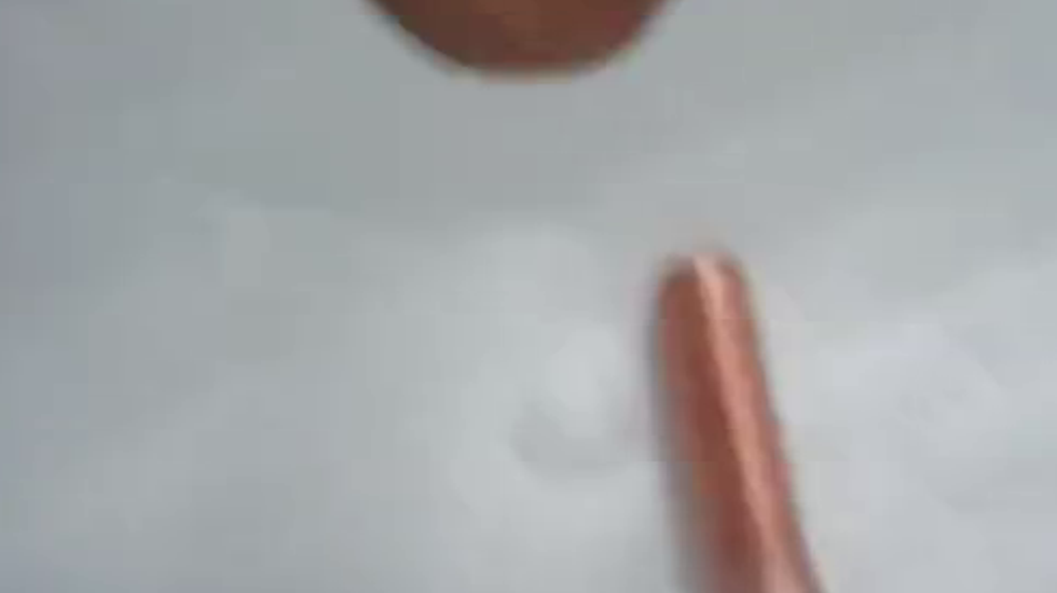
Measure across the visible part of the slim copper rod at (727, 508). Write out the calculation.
Real size ~ 2.4 cm
Edge pixels: (680, 521), (793, 492)
Size in the image = sqrt((793 - 680)**2 + (521 - 492)**2) = 117 px
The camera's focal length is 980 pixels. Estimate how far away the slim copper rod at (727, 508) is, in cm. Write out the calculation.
Depth = focal length * real size / size in the image = 980 * 2.4 / 117 = 20.1 cm
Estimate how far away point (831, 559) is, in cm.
20.2
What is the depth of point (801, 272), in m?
0.191
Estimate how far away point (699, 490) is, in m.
0.201
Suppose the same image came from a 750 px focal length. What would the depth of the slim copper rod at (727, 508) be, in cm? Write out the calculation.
Depth = focal length * real size / size in the image = 750 * 2.4 / 117 = 15.4 cm
